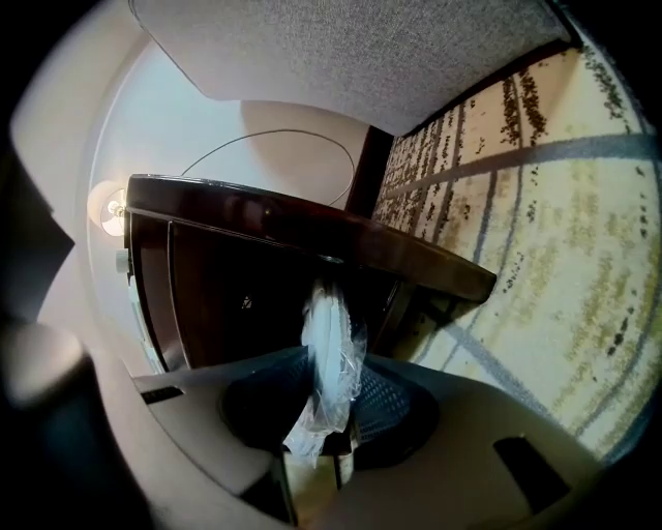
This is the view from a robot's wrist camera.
Relative to the spot at pixel (246, 193), the spot at pixel (409, 260) is further back by 2.3 centimeters.
Of the two, the spot at pixel (430, 239) and the spot at pixel (288, 172), the farther is the spot at pixel (288, 172).
The depth of the spot at pixel (338, 143) exceeds that of the spot at pixel (216, 228) by 41.3 centimeters.
The photo places the spot at pixel (322, 145) at a depth of 51.5 centimeters.
In the real scene, the spot at pixel (430, 239) and the spot at pixel (322, 145) are separated by 55.2 centimeters, point to point.
From the spot at pixel (288, 172) to the spot at pixel (409, 260) it is 60.5 centimeters.
